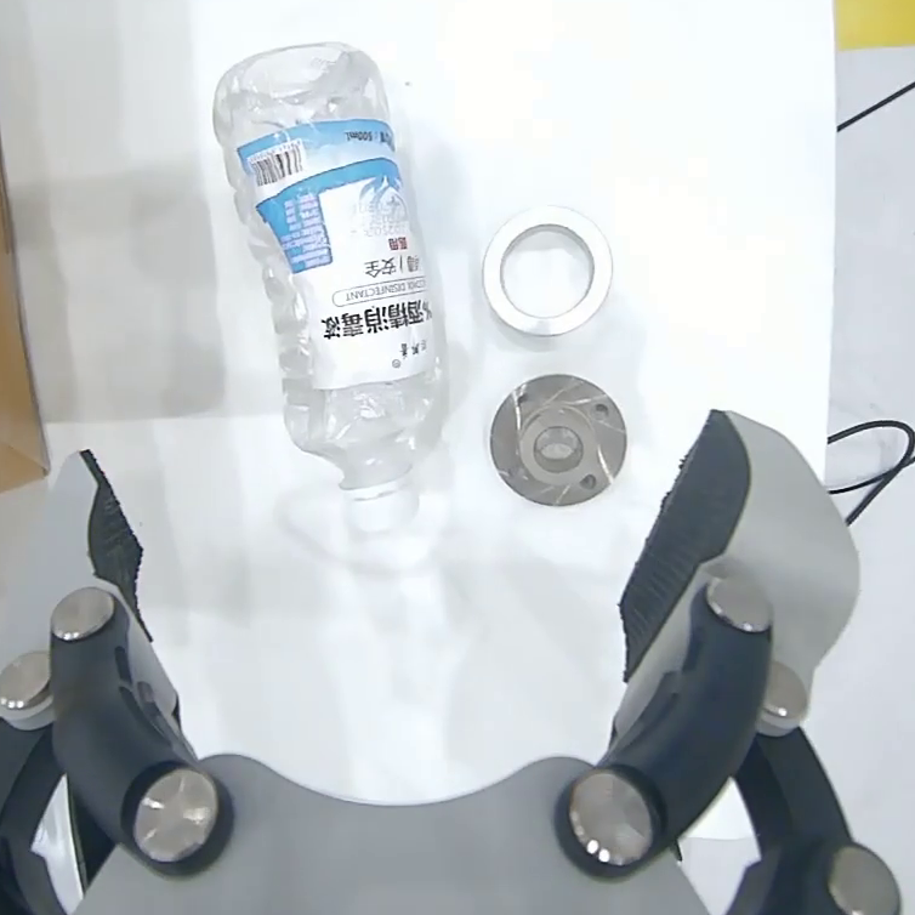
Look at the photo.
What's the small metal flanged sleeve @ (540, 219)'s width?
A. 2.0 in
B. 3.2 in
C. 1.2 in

A. 2.0 in

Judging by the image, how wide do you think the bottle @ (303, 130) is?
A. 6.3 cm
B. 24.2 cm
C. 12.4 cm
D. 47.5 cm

A. 6.3 cm

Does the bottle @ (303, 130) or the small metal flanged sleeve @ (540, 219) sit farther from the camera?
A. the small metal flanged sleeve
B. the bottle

A. the small metal flanged sleeve

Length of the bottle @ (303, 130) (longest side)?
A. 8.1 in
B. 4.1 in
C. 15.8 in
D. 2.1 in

A. 8.1 in

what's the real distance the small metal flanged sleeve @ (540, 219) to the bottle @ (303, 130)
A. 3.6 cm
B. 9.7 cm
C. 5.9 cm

B. 9.7 cm

